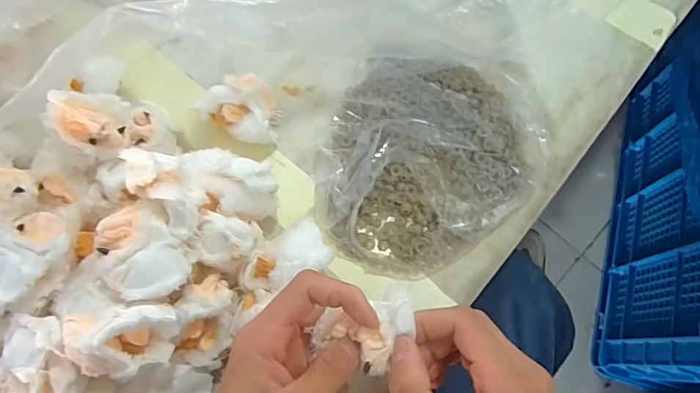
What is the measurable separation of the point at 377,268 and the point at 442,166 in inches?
3.69

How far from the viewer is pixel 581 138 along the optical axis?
0.386 meters

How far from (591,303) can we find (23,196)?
1036 mm

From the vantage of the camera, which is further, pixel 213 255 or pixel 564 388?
pixel 564 388

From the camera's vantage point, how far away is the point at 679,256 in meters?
0.821

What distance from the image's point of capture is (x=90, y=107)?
316 mm

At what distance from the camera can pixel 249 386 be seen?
25.4cm

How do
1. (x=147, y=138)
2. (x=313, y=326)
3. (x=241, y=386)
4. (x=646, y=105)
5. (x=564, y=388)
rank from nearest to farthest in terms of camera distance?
1. (x=241, y=386)
2. (x=313, y=326)
3. (x=147, y=138)
4. (x=564, y=388)
5. (x=646, y=105)

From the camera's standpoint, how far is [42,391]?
0.271 meters

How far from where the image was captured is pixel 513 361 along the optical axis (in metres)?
0.250

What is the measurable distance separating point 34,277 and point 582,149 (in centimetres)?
39.4

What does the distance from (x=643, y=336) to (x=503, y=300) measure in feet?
2.044

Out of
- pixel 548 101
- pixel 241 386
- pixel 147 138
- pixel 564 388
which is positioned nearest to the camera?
pixel 241 386

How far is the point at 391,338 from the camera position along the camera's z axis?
0.905ft

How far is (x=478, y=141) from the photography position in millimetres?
373

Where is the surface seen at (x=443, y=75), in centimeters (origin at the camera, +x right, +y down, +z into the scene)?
(7.5, -9.7, 38.8)

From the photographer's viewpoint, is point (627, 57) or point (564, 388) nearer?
point (627, 57)

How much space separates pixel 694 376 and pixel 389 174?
71.8 centimetres

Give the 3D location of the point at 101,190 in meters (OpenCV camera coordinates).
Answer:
(-0.168, -0.004, 0.329)

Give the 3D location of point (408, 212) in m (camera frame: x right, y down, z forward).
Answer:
(0.044, 0.012, 0.366)

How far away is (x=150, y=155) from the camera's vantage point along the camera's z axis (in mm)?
279

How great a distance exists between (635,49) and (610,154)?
803 mm

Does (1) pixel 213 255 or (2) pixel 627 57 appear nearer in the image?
(1) pixel 213 255
